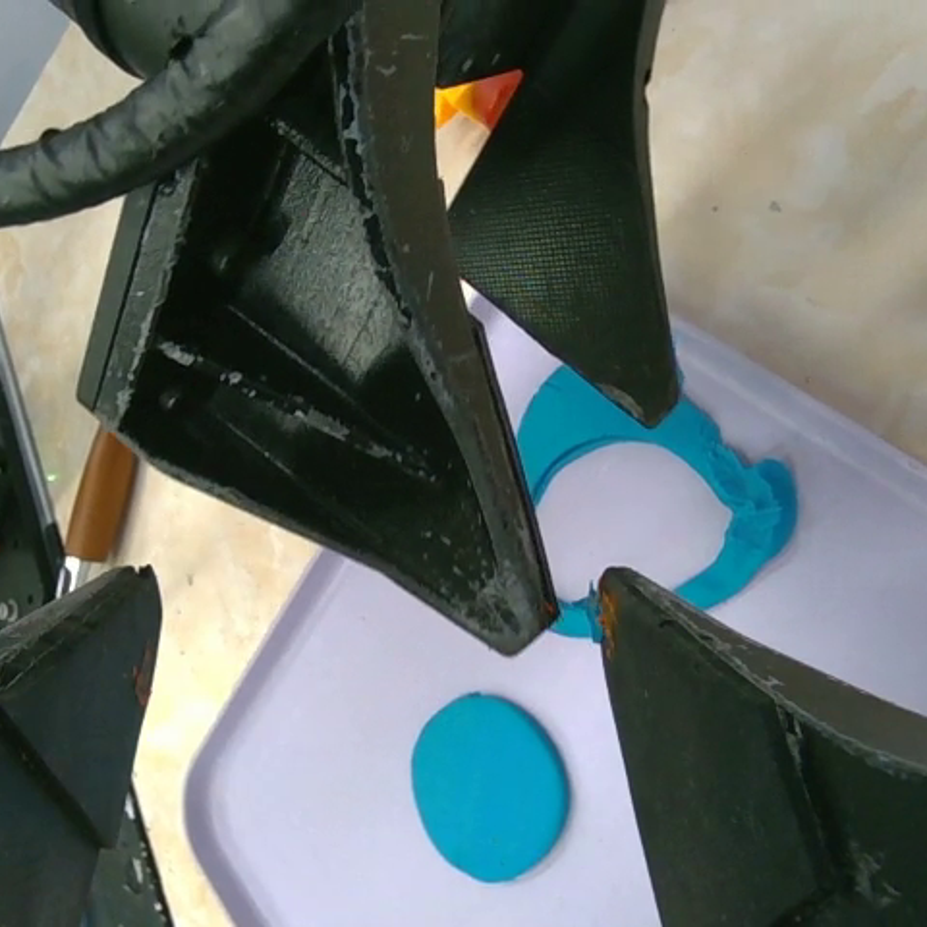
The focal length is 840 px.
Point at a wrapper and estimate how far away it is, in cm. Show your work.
Location: (491, 786)
Endpoints: (448, 703), (531, 868)
Size in pixels = √((531 - 448)² + (868 - 703)²) = 185 px
Physical size ≈ 6.2 cm
Depth = focal length · physical size / size in pixels = 840 · 6.2 / 185 = 28.2 cm
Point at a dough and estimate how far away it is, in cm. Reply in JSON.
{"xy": [734, 512], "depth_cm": 24.8}
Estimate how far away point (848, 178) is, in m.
0.248
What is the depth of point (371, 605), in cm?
34.3
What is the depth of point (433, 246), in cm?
11.3
